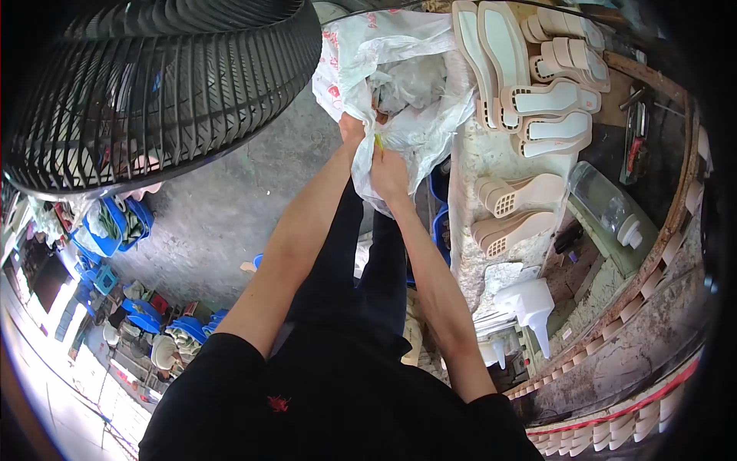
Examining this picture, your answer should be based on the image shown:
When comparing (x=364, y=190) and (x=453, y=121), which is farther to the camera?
(x=364, y=190)

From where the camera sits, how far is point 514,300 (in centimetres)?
63.9

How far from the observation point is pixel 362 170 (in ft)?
1.378

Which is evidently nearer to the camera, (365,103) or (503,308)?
(365,103)

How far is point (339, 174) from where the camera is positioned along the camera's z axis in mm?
415

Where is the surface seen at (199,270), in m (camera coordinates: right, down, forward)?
(-1.579, 0.379, 1.929)

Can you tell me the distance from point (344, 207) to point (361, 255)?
695 millimetres

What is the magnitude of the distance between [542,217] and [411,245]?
39.3cm

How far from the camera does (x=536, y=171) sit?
1.344ft

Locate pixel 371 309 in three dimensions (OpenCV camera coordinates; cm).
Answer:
(2.7, 17.7, 52.8)

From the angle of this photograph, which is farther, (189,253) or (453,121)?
(189,253)

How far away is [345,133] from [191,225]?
1.714m

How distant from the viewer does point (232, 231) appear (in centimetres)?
149.8

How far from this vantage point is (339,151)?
16.54 inches

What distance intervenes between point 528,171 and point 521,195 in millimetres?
75

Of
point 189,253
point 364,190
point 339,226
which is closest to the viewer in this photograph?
point 364,190

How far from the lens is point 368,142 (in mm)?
406

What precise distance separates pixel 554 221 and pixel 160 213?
243.8cm

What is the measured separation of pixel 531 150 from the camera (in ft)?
1.153

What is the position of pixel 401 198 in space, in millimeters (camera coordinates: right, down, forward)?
(71, -58, 401)

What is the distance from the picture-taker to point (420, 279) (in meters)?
0.378

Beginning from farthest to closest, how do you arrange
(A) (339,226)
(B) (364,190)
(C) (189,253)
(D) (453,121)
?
(C) (189,253)
(A) (339,226)
(B) (364,190)
(D) (453,121)

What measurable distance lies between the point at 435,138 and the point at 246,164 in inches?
45.37
